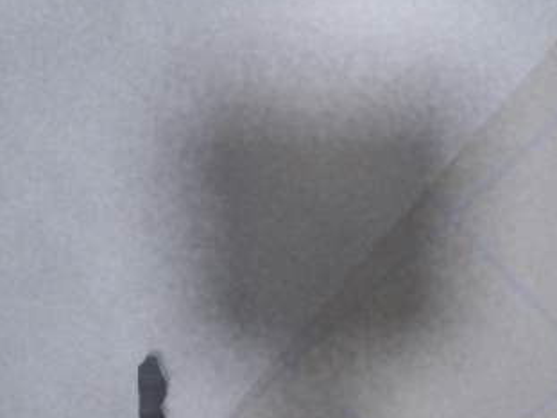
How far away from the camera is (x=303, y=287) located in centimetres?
10.8

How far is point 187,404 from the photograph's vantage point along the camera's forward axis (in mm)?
119

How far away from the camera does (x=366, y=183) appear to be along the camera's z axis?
0.330 ft

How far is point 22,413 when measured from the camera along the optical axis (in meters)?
0.125

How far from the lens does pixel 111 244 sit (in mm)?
111

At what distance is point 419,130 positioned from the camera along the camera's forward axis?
9.7 centimetres

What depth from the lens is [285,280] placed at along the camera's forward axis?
108 millimetres

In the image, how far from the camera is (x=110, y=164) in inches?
4.18

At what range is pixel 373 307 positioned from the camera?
0.108 meters
